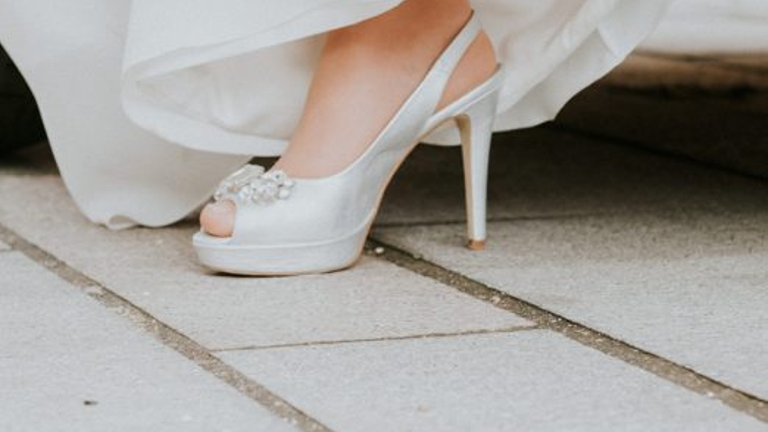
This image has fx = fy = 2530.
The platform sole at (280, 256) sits one hundred seventy-three centimetres from the camera.
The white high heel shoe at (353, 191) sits one hundred seventy-six centimetres from the camera.
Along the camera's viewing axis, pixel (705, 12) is one hundred eighty-three centimetres out.
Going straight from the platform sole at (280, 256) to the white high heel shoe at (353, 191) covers seven centimetres.
